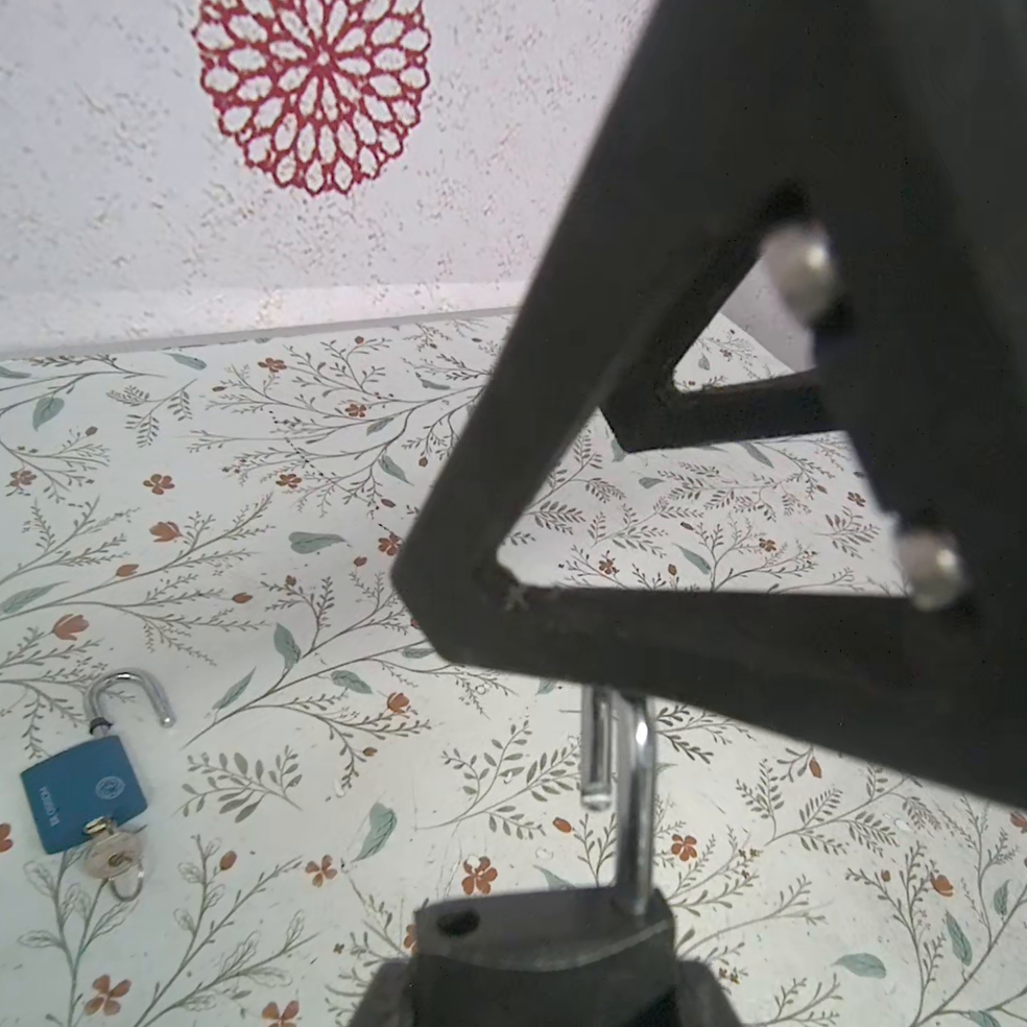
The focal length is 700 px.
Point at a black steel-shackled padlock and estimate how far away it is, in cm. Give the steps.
Pixel: (543, 973)
Edge pixels: (417, 931), (673, 922)
Apparent size = sqrt((673 - 417)^2 + (931 - 922)^2) = 256 px
Physical size: about 3.2 cm
Distance from the camera = focal length * physical size / apparent size = 700 * 3.2 / 256 = 8.8 cm
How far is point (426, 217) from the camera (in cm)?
61.9
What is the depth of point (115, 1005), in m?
0.257
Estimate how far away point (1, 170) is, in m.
0.442
